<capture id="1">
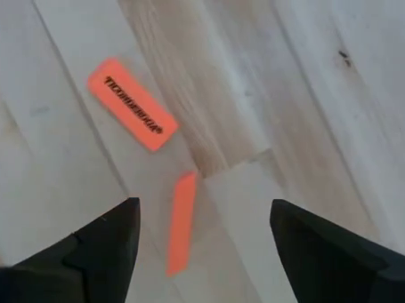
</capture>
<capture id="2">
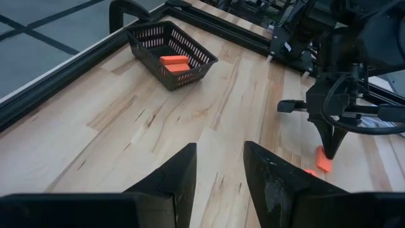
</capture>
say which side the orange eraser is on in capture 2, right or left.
right
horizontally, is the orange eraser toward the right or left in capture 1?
left
